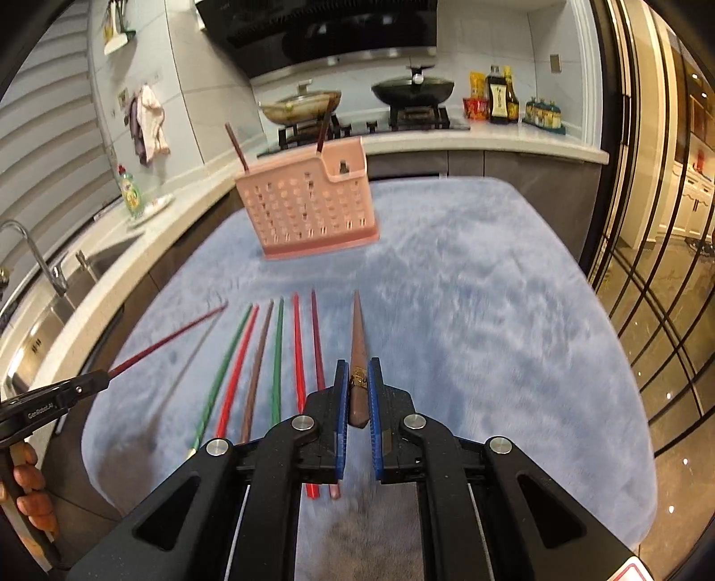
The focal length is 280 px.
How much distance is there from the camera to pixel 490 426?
0.182 m

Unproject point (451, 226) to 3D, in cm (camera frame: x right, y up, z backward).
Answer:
(14.1, 11.3, -39.8)

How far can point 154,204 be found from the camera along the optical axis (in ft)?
2.384

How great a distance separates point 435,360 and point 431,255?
16.4 centimetres

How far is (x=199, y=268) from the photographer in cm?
46.3

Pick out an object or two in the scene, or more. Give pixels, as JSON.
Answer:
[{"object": "brown chopstick", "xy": [358, 340]}]

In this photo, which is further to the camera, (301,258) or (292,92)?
(292,92)

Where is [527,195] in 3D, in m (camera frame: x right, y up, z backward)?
(0.585, 0.364, -0.789)

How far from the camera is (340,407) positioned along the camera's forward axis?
82mm

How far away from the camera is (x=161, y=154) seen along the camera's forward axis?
29.55 inches

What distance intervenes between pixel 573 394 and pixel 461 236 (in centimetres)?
26.6

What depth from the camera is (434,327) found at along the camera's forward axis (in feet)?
0.871

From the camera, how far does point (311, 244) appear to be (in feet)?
1.326

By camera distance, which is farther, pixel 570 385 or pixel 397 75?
pixel 397 75

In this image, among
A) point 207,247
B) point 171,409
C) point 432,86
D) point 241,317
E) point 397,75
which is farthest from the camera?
point 397,75

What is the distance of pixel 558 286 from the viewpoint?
269 millimetres

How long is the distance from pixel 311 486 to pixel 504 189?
59.2 cm

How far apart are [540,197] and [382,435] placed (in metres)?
1.037
